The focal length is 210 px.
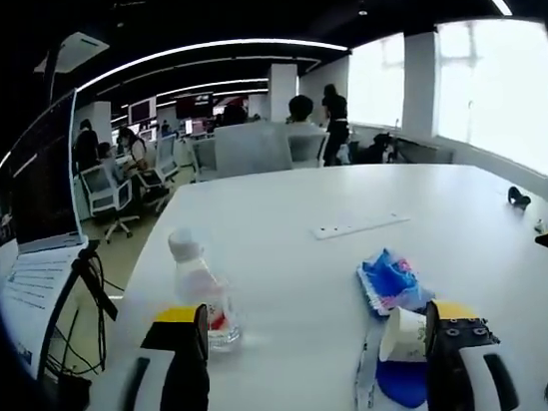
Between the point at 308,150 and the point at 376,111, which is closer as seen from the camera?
the point at 308,150

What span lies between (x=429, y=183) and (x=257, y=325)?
95.8 centimetres

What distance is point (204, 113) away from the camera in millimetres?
2914

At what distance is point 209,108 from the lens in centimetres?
290.0

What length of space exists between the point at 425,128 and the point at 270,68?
13.967 feet

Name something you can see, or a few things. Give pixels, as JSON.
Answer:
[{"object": "water bottle", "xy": [202, 290]}]

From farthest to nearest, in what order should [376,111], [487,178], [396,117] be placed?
[376,111] > [396,117] > [487,178]

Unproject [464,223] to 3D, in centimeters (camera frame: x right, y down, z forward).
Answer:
(57.6, 4.9, 44.9)

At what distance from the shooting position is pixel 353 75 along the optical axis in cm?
352.1

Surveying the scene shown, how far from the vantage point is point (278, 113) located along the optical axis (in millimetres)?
5057

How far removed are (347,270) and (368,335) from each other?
0.149 meters

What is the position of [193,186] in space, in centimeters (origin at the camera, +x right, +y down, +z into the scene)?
(-37.5, -9.1, 92.2)

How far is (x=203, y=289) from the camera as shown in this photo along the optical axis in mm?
187

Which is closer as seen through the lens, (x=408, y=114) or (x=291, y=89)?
(x=408, y=114)

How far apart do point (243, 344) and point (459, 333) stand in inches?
10.60

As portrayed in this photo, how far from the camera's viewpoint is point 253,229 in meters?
0.531

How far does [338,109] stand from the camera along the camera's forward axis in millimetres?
2740

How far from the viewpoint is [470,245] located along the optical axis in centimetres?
35.5
